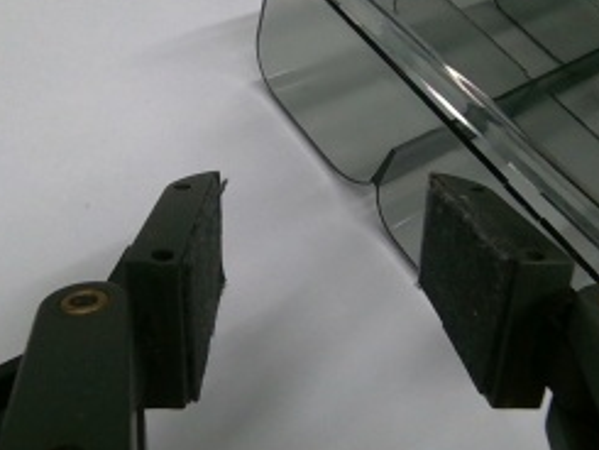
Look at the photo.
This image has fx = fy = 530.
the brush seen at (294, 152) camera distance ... not in frame
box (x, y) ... (531, 84)
